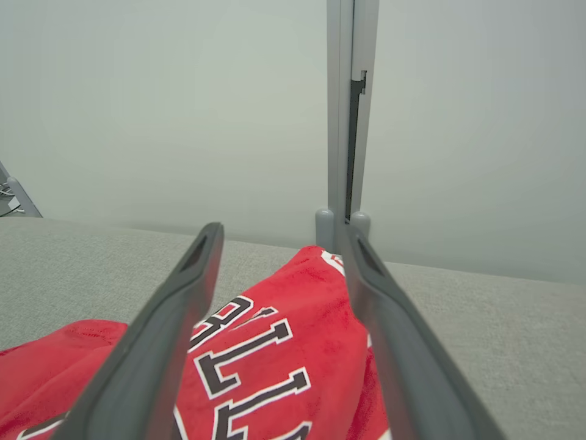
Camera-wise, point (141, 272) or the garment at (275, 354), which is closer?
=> the garment at (275, 354)
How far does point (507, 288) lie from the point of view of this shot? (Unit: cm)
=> 30.0 cm
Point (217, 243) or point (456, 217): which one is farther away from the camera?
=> point (456, 217)
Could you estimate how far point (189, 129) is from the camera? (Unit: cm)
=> 59.5 cm
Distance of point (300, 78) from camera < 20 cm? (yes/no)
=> no
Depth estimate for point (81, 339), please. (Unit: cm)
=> 24.4 cm
